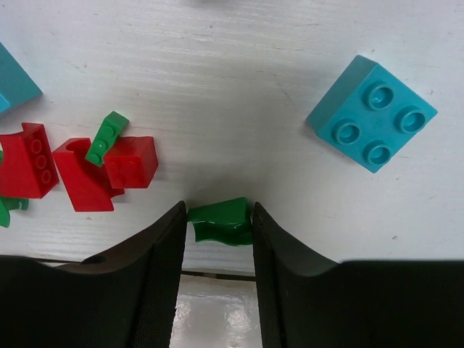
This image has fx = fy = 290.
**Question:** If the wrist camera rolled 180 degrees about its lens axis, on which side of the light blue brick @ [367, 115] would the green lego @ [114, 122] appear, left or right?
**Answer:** right

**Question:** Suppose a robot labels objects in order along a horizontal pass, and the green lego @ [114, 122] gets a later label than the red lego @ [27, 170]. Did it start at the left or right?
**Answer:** left

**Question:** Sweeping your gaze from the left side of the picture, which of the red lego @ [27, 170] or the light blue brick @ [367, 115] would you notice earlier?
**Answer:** the red lego

